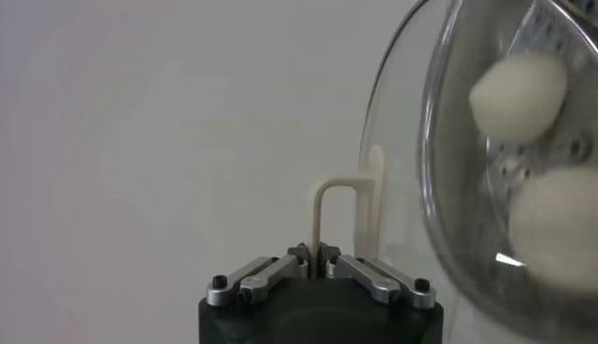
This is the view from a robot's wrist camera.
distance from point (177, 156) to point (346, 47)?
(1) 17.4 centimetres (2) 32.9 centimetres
2
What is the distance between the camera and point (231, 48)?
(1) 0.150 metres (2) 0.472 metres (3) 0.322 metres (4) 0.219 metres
2
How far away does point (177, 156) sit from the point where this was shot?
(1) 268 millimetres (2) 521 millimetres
2
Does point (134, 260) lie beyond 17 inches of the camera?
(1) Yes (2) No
1
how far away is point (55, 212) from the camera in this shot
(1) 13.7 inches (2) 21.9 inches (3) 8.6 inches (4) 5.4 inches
2
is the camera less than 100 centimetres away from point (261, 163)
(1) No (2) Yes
2
